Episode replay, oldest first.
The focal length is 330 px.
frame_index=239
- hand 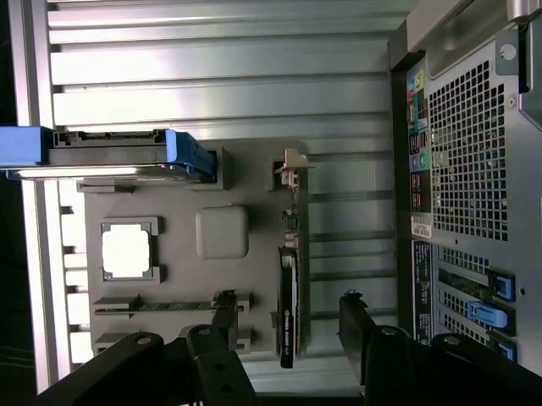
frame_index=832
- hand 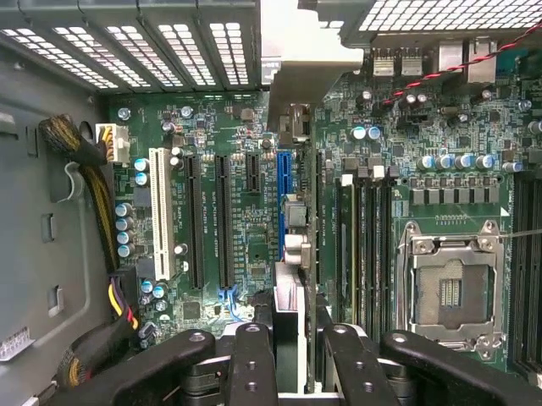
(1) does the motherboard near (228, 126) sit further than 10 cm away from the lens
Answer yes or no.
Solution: yes
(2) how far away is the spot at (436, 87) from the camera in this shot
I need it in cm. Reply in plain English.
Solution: From where the picture was taken, the spot at (436, 87) is about 22.2 cm away.
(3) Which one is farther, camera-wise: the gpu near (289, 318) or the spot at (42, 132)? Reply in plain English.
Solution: As for the gpu near (289, 318) and the spot at (42, 132), the farther away is the spot at (42, 132).
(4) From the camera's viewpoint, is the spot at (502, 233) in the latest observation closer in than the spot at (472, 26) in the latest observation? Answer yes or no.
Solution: no
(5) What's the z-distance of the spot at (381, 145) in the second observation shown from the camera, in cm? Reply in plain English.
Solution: The picture puts the spot at (381, 145) in the second observation shown at a depth of 22.6 cm.
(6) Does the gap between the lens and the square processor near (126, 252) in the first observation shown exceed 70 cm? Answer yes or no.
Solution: no
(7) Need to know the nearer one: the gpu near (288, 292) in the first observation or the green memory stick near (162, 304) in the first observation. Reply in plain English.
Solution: Comparing the gpu near (288, 292) in the first observation with the green memory stick near (162, 304) in the first observation, the nearer to the camera is the gpu.
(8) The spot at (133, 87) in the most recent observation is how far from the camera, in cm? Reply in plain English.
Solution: The z-distance from the camera to the spot at (133, 87) in the most recent observation is 20.7 cm.
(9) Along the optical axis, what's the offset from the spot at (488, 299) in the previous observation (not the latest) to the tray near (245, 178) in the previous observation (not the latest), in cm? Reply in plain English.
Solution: The distance from the camera to the tray near (245, 178) in the previous observation (not the latest) exceeds that to the spot at (488, 299) in the previous observation (not the latest) by 11.3 cm.
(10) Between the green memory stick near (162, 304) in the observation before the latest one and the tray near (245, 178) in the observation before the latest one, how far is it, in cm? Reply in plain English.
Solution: The distance from the tray near (245, 178) in the observation before the latest one to the green memory stick near (162, 304) in the observation before the latest one is 14.6 cm.
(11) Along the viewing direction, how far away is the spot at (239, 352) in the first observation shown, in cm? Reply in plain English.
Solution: The range from the camera to the spot at (239, 352) in the first observation shown is 30.8 cm.
